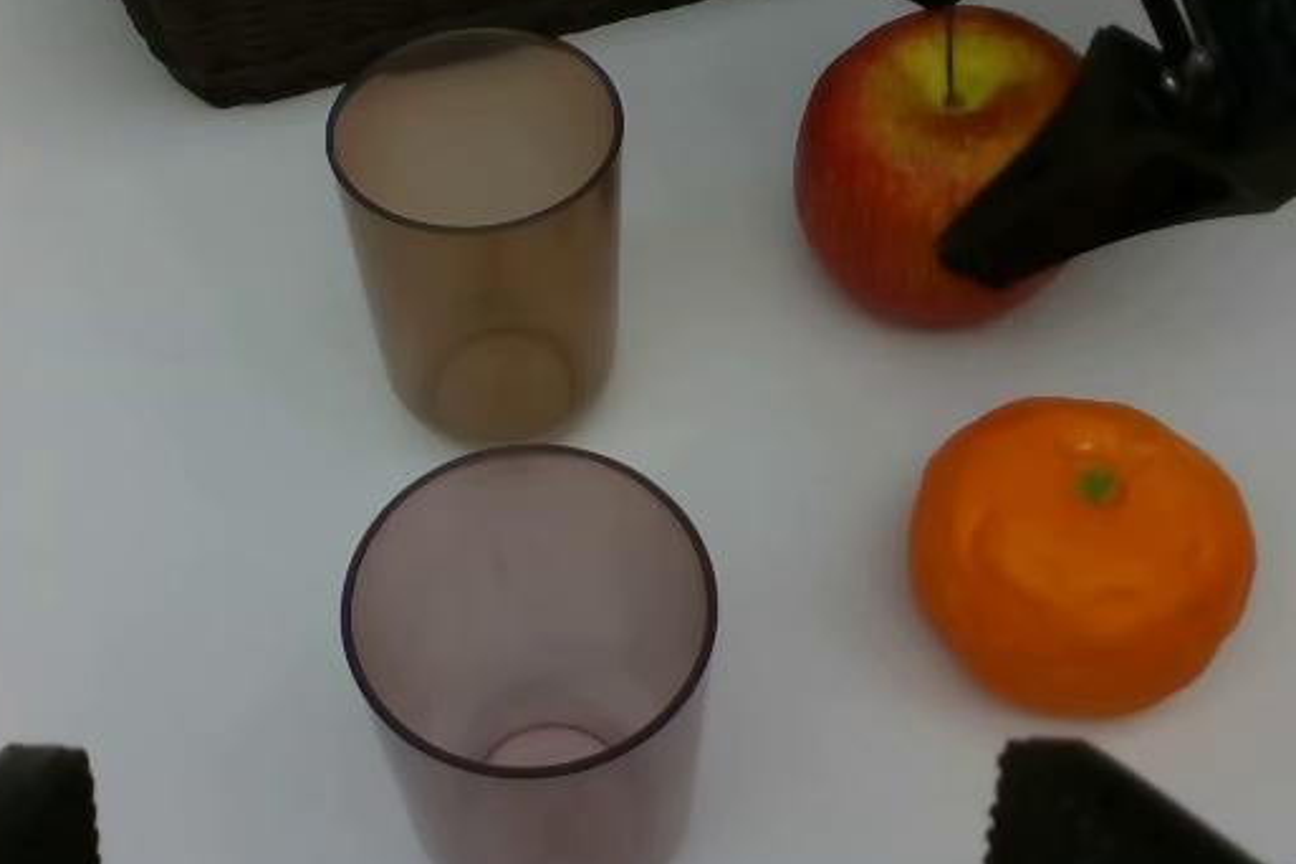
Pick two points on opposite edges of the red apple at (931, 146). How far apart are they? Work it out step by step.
Physical size ≈ 8.4 cm
Endpoints: (906, 327), (950, 12)
Apparent size = √((950 − 906)² + (327 − 12)²) = 318 px
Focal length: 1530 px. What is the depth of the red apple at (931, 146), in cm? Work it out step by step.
Distance from the camera = focal length × physical size / apparent size = 1530 × 8.4 / 318 = 40.4 cm
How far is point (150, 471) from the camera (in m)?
0.42
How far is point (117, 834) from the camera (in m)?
0.36
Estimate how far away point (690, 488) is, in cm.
41.1
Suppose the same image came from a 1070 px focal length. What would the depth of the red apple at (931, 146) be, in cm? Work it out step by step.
Distance from the camera = focal length × physical size / apparent size = 1070 × 8.4 / 318 = 28.3 cm
